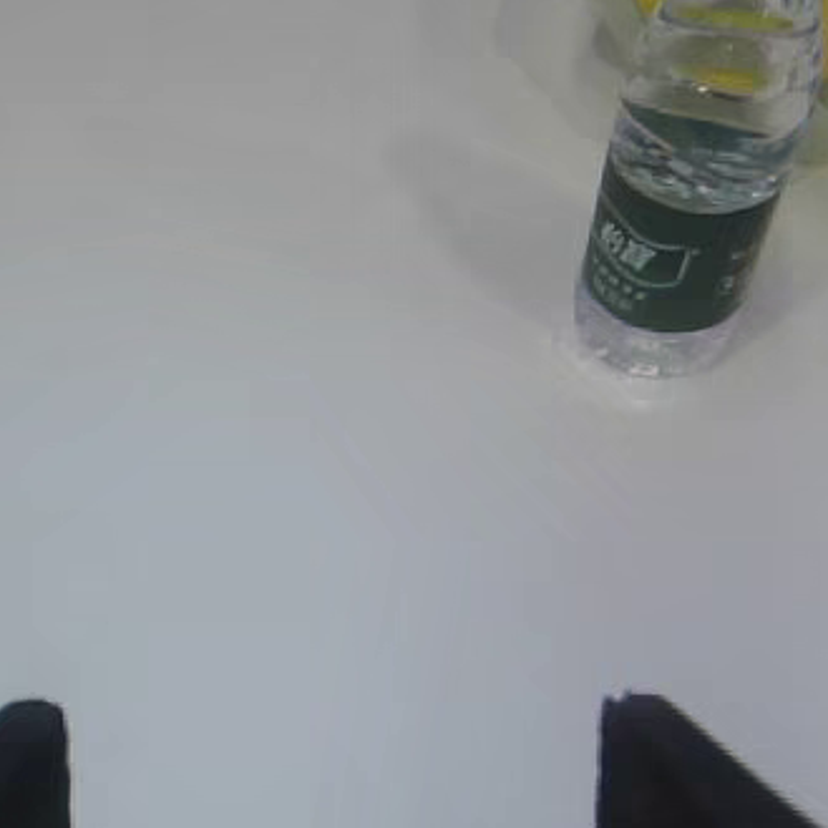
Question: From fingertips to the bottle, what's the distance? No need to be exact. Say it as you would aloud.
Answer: Thirty-one centimetres

